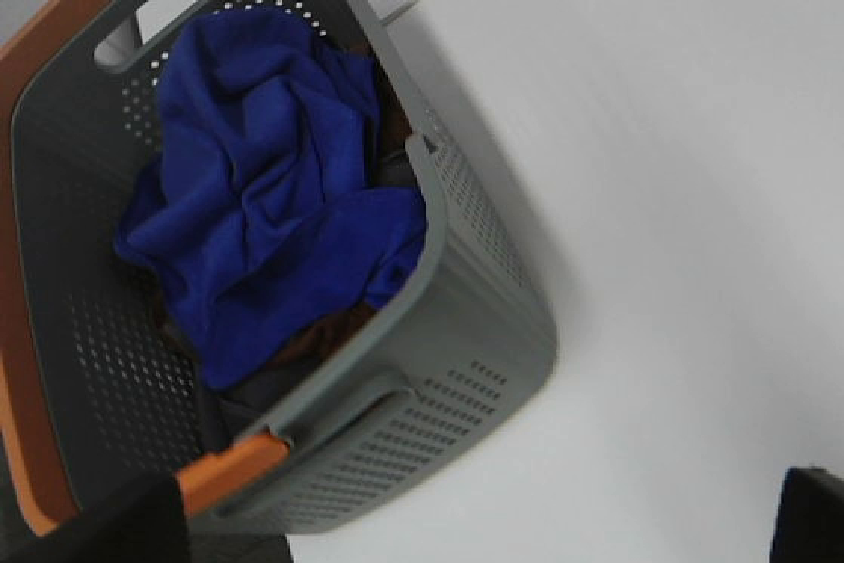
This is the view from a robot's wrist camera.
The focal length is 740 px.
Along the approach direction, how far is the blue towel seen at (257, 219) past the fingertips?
It's 40.5 cm.

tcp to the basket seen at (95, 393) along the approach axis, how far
31.1 cm more.

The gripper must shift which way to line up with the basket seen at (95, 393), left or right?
That's left.

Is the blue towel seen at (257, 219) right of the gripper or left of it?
Left, judging by the image.

